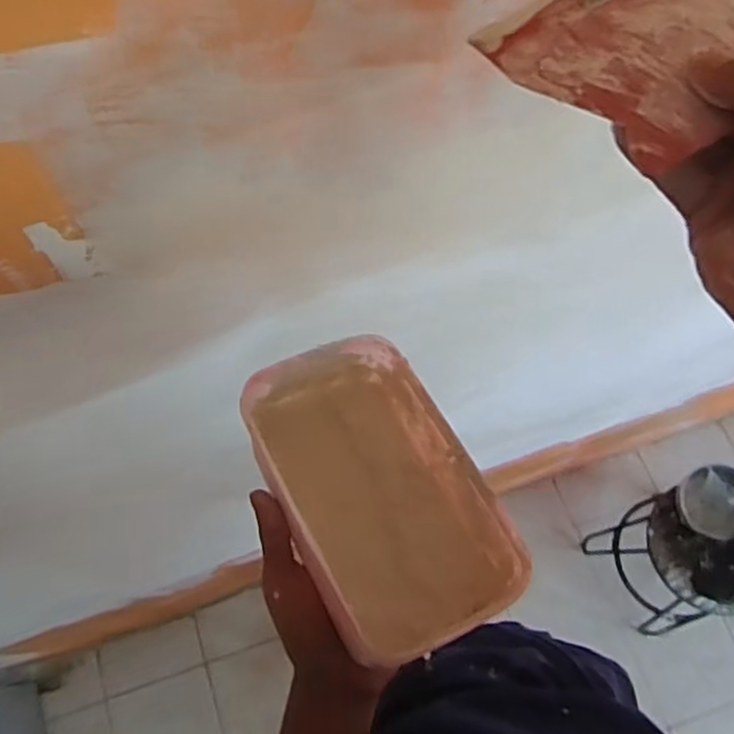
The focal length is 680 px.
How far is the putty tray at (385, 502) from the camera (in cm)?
42.1
